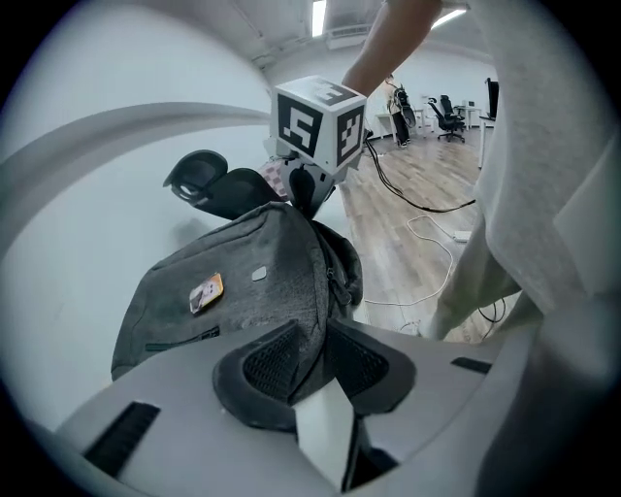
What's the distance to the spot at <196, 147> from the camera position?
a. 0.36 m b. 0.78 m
b

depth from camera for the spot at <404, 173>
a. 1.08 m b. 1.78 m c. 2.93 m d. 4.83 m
b

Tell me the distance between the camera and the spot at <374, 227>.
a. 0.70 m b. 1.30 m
b

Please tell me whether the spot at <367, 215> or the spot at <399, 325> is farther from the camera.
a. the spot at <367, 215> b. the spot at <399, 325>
a

